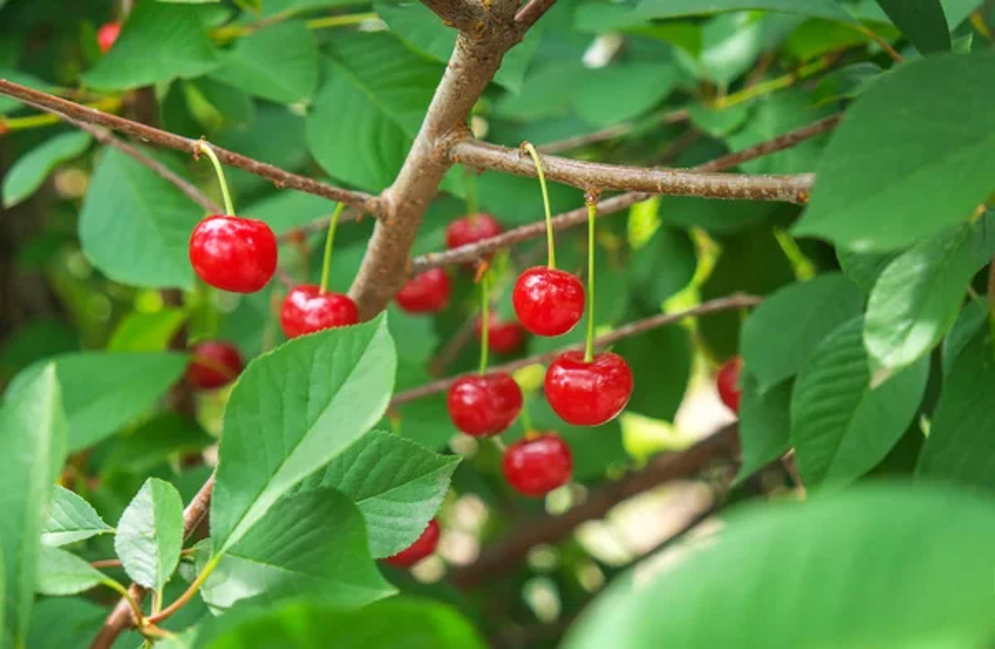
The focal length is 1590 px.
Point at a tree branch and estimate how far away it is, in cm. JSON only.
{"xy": [599, 341], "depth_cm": 43.3}
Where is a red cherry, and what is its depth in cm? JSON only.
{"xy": [234, 253], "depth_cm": 37.3}
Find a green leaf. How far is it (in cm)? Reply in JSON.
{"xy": [297, 419], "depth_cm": 30.0}
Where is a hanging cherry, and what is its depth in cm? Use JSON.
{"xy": [589, 370], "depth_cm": 38.0}
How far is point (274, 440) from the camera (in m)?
0.301
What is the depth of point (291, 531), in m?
0.307
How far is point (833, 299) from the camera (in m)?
0.414
